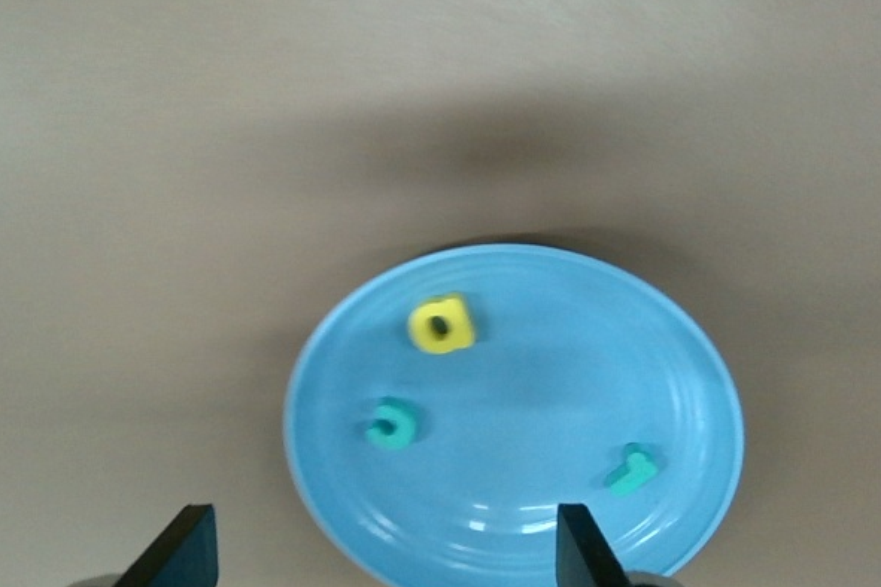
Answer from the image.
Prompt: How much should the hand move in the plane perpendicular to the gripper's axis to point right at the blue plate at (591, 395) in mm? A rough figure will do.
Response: 85 mm to the right and 10 mm up to line up with the blue plate at (591, 395).

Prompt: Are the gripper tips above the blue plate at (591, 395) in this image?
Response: No.

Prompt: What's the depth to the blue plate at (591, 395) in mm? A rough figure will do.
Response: Around 259 mm.

